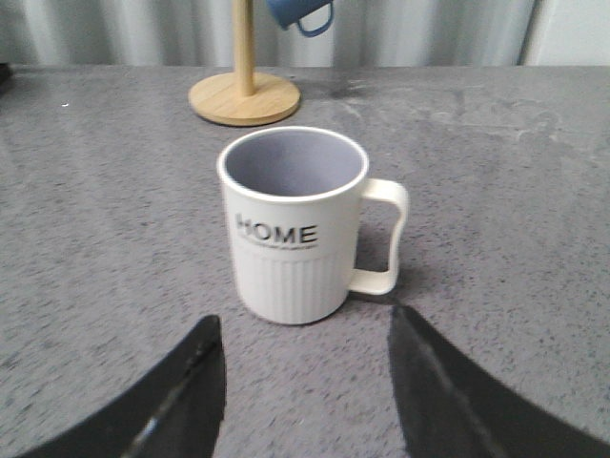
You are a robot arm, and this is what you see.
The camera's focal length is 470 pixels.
What's farther from the viewpoint: the spot at [124, 281] or the spot at [406, 125]?
[1] the spot at [124, 281]
[2] the spot at [406, 125]

[2] the spot at [406, 125]

What's farther from the viewpoint: the spot at [584, 437] or the spot at [559, 30]?
[1] the spot at [584, 437]
[2] the spot at [559, 30]

[2] the spot at [559, 30]

What's farther from the viewpoint: the spot at [225, 157] or the spot at [472, 226]?
[1] the spot at [472, 226]
[2] the spot at [225, 157]

[1] the spot at [472, 226]

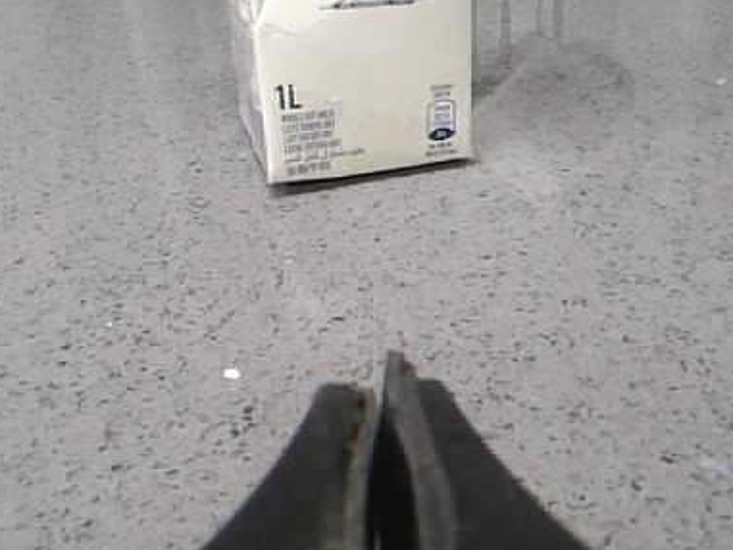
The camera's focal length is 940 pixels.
What's farther from the viewpoint: the spot at [170, 350] or the spot at [41, 116]?
[1] the spot at [41, 116]
[2] the spot at [170, 350]

[1] the spot at [41, 116]

What's farther from the viewpoint: the spot at [83, 341] or the spot at [362, 208]?
[1] the spot at [362, 208]
[2] the spot at [83, 341]

[1] the spot at [362, 208]

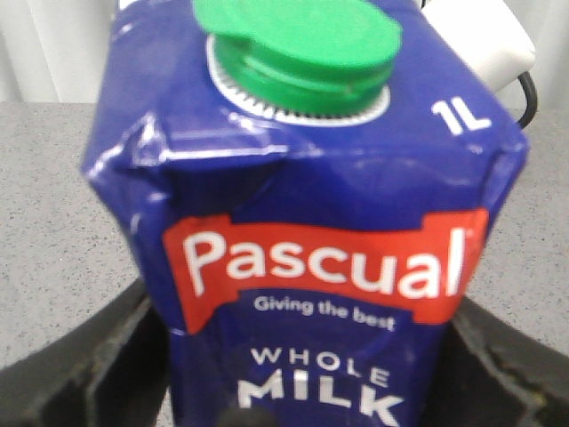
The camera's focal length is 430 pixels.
What's farther from the viewpoint: the spot at [8, 121] or the spot at [230, 343]?
[1] the spot at [230, 343]
[2] the spot at [8, 121]

[2] the spot at [8, 121]

What's farther from the viewpoint: the spot at [313, 292] or the spot at [68, 103]?
[1] the spot at [68, 103]
[2] the spot at [313, 292]

[1] the spot at [68, 103]

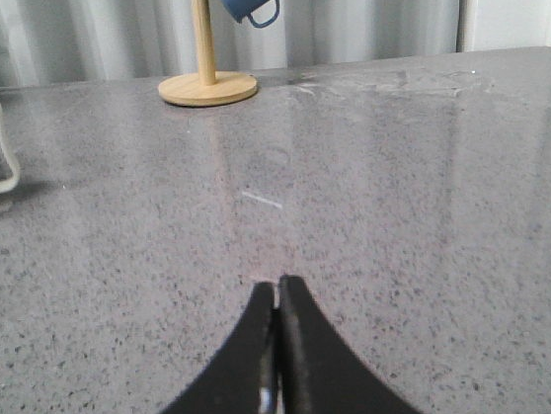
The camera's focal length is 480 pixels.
What's farther from the viewpoint: the spot at [56, 123] or the spot at [425, 126]?
[1] the spot at [56, 123]
[2] the spot at [425, 126]

[1] the spot at [56, 123]

What's farther from the viewpoint: the spot at [57, 130] or the spot at [364, 141]?
[1] the spot at [364, 141]
[2] the spot at [57, 130]

[2] the spot at [57, 130]

